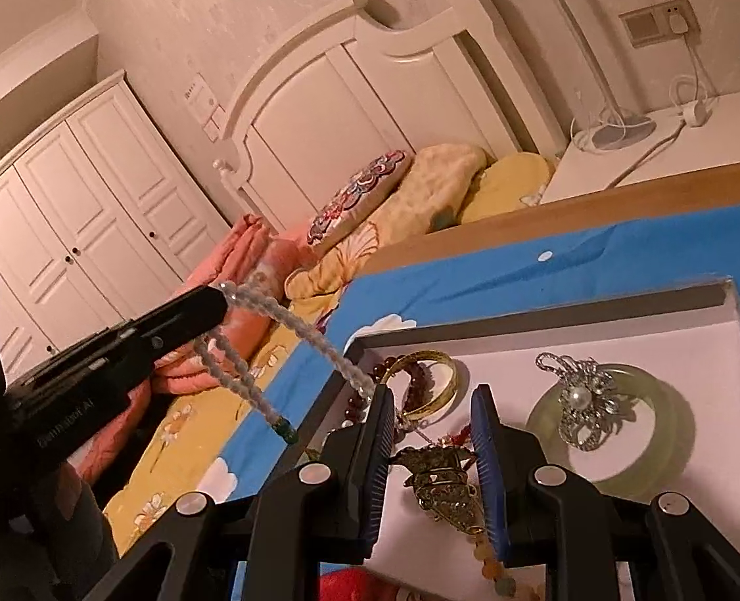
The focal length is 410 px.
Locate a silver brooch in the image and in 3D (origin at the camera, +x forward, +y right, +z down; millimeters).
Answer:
(583, 397), at (170, 101, 47)

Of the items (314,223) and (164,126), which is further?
(164,126)

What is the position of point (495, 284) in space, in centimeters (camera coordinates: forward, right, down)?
(32.8, 10.4, -1.3)

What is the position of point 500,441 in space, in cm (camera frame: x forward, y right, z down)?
(8.5, 2.9, 3.3)

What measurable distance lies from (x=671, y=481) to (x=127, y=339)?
0.235m

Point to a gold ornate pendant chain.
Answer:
[445,480]

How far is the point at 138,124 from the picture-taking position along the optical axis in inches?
78.10

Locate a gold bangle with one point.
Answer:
[435, 385]

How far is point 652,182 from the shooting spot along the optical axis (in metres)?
0.292

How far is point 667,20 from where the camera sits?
53.1cm

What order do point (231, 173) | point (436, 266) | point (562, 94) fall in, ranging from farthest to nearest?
point (231, 173) > point (562, 94) > point (436, 266)

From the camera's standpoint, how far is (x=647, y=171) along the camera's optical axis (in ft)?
1.797

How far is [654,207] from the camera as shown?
264 millimetres

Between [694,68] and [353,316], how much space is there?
0.899 meters

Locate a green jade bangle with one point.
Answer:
(658, 456)

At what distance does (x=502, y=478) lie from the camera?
73mm

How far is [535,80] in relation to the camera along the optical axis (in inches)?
32.56

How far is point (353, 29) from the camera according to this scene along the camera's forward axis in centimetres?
96.3

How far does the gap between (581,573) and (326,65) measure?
52.25 inches

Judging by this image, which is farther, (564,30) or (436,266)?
(564,30)

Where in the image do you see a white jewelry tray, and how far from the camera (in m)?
[679,326], 0.175 m

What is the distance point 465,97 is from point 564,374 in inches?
38.03

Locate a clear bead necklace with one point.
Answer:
(313, 337)
